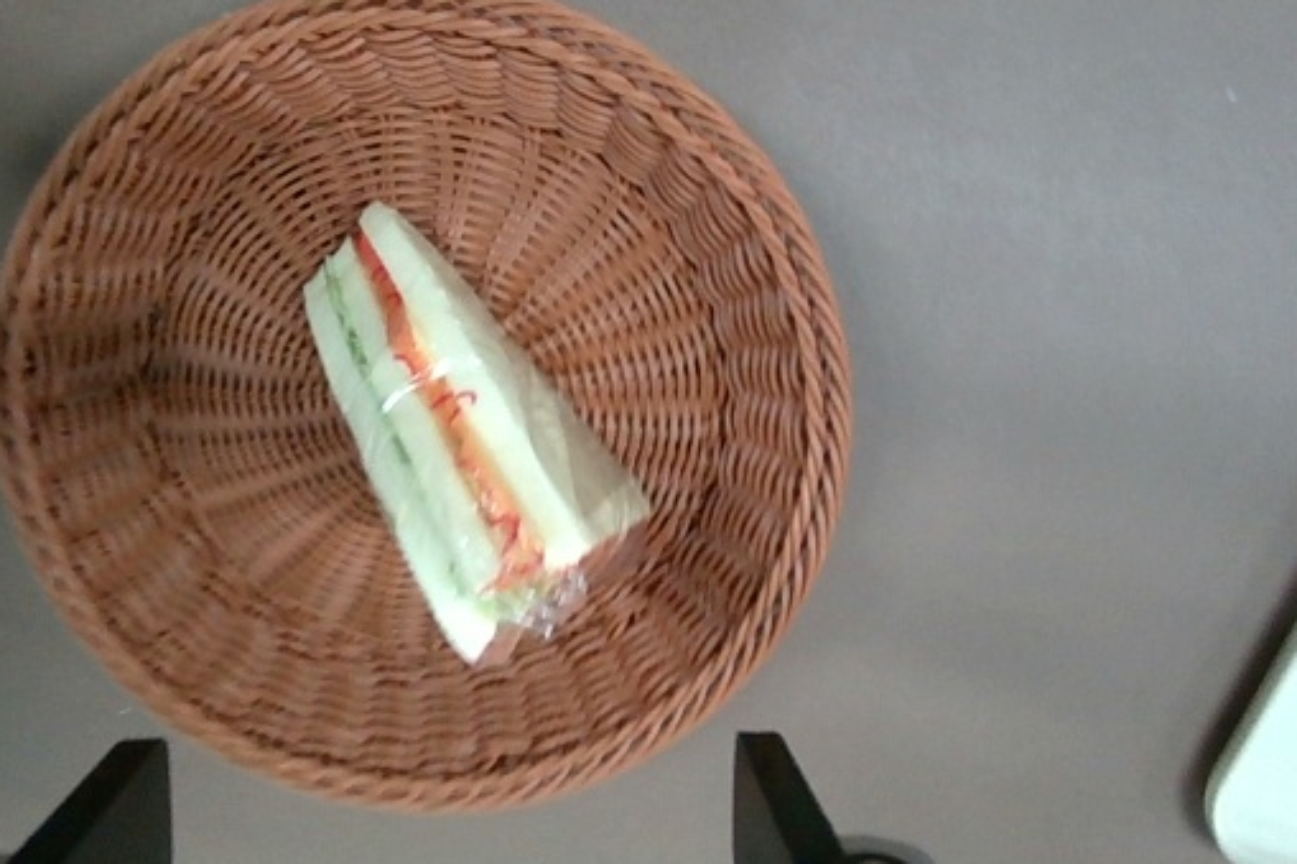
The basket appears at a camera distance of 13 inches.
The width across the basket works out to 11 inches.
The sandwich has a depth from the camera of 11 inches.
